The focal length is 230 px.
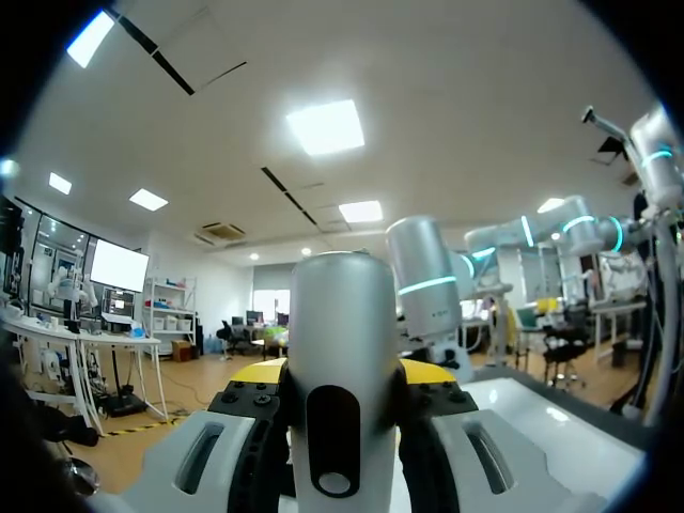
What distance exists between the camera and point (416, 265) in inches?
13.09

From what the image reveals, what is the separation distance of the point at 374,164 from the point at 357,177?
0.34m

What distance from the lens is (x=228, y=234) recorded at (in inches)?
162.92

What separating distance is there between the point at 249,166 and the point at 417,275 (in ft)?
8.40

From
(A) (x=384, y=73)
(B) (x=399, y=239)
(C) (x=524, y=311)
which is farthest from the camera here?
(C) (x=524, y=311)

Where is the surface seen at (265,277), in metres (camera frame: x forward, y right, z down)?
(6.051, -2.288, 0.367)

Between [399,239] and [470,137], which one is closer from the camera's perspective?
[399,239]

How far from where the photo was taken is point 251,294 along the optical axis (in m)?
5.97

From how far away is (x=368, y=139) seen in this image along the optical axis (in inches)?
79.60

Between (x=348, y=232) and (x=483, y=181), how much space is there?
2594 mm

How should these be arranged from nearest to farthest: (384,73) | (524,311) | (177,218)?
(384,73) < (524,311) < (177,218)

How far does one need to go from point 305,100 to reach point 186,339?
4.96 m

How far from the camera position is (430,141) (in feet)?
6.55

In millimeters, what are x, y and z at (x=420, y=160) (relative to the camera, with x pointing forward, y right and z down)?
(2327, 843, -1194)

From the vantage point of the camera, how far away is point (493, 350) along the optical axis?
6.165ft

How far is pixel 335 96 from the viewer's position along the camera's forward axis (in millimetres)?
1489

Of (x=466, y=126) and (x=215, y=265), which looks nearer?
(x=466, y=126)

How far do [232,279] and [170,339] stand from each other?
2642 mm

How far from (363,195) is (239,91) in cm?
215.9

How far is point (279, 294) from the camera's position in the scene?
5915mm

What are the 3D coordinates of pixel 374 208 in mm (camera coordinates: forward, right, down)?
(3493, 429, -874)

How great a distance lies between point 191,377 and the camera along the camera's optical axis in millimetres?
2442

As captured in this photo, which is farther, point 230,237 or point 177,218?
point 230,237
